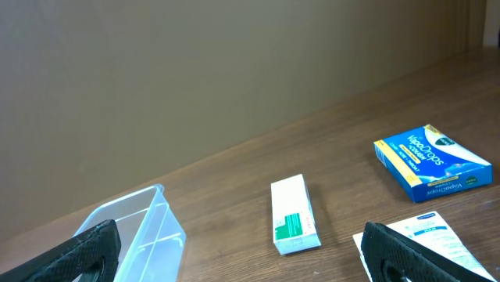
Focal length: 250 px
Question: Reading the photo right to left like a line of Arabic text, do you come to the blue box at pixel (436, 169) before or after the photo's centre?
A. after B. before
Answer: B

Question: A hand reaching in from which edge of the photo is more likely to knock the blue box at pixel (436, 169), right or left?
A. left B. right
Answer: B

